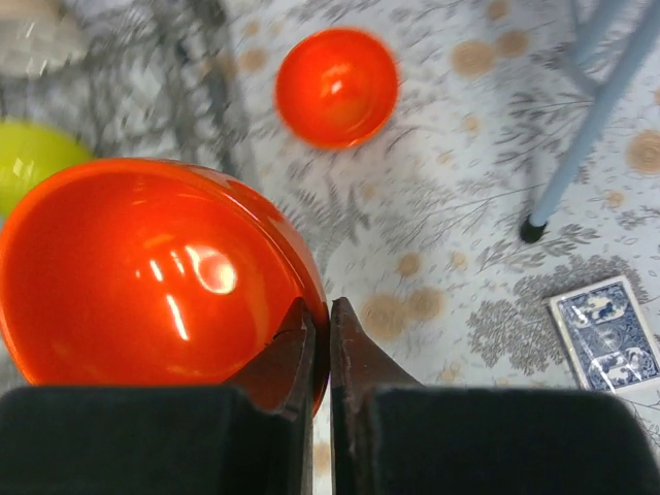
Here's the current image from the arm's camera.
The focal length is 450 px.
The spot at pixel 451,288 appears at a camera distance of 40.9 centimeters.
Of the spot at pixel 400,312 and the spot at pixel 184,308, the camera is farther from the spot at pixel 400,312.
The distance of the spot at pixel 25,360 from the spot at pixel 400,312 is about 31.7 centimeters.
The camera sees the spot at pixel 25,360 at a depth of 14.7 centimeters.
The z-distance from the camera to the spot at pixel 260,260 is 16.5 centimeters.
